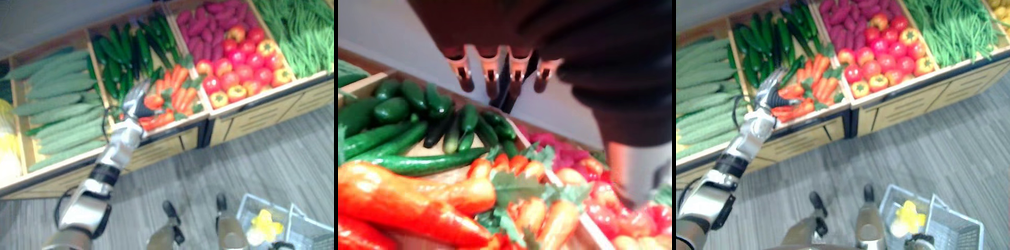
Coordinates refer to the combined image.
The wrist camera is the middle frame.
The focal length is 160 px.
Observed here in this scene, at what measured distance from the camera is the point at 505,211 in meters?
0.14

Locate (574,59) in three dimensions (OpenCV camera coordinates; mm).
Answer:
(26, -29, 64)

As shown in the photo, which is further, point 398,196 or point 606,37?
point 398,196

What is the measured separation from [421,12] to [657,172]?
0.517 ft

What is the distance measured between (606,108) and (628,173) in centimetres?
4.8

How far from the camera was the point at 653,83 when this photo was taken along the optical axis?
0.06m

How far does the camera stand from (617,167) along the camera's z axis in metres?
0.09

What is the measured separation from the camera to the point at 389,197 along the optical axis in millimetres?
97

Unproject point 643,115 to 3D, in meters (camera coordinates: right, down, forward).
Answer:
(0.054, -0.006, 0.063)

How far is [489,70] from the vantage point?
17.0 cm

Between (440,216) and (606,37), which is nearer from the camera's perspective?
(606,37)

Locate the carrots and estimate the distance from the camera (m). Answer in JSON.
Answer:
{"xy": [417, 203], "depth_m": 0.102}

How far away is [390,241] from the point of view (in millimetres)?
98

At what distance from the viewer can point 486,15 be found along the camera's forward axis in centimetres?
7.2

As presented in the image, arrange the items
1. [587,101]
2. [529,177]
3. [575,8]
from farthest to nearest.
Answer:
[529,177] → [587,101] → [575,8]

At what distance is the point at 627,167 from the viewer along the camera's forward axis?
8.7cm

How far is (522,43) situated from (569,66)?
2.7cm
